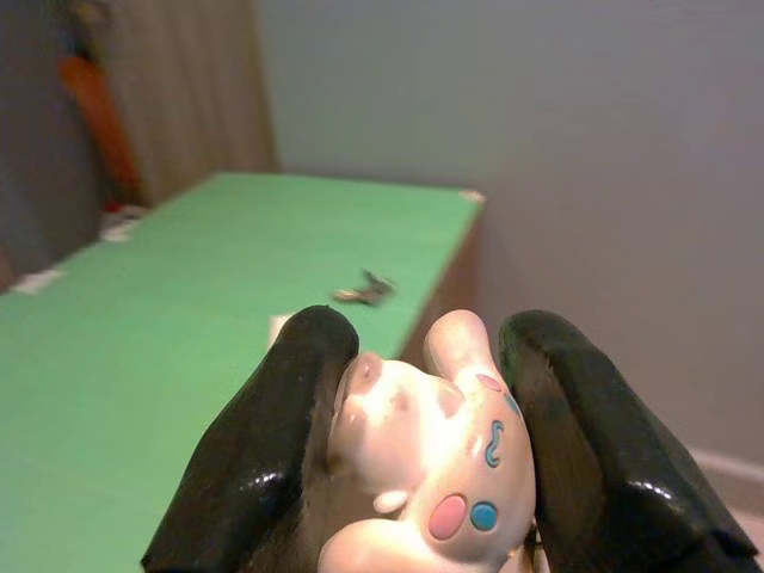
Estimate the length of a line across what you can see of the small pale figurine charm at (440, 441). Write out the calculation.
Actual size: about 3.1 cm
Edges: (330, 441), (529, 441)
Size in pixels = 529 - 330 = 199 px
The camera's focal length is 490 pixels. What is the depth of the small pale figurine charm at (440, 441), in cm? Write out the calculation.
Distance = focal length * actual size / size in pixels = 490 * 3.1 / 199 = 7.6 cm
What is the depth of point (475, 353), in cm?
9.5
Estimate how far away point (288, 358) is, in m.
0.073
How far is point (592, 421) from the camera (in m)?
0.062
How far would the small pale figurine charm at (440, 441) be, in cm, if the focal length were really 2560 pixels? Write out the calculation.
Distance = focal length * actual size / size in pixels = 2560 * 3.1 / 199 = 39.9 cm
